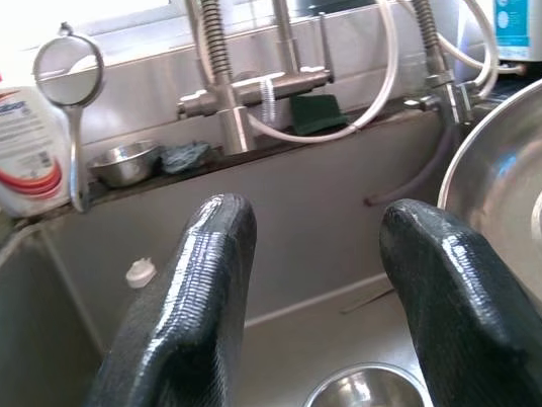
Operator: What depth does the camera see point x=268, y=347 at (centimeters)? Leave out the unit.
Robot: 52.8
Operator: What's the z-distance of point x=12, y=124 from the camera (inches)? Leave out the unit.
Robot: 16.6
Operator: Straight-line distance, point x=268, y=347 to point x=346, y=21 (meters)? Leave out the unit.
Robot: 0.430
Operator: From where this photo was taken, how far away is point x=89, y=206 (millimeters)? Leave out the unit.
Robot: 463
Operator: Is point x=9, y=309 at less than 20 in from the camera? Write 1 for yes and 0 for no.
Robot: 1
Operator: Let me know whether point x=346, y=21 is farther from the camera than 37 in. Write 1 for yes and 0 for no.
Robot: 0
